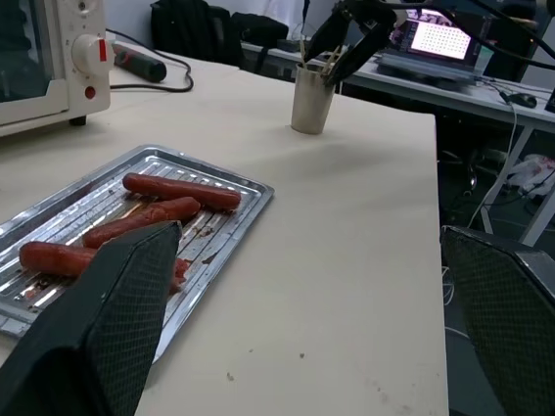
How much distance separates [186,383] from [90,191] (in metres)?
0.188

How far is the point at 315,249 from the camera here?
0.985ft

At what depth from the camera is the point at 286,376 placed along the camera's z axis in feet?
0.646

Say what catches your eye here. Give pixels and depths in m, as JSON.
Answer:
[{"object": "cup", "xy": [311, 105], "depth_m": 0.515}]

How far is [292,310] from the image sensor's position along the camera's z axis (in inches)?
9.33

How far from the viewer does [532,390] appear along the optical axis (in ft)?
0.217

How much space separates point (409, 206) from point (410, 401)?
9.16 inches

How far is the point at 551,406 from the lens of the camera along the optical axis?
0.204 ft

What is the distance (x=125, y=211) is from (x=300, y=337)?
0.527 ft

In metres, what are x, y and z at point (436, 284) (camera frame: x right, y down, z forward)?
(0.119, 0.057, 0.288)

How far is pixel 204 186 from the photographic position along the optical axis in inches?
12.54

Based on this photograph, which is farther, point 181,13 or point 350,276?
point 181,13

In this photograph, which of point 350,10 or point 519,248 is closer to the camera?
point 519,248

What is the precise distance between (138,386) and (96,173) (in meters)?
0.285

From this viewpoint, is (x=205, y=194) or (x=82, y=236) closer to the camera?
(x=82, y=236)

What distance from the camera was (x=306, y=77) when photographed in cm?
49.6

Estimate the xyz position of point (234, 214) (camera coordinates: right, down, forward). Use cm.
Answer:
(-3.5, 0.6, 31.5)

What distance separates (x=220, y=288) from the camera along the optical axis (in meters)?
0.242
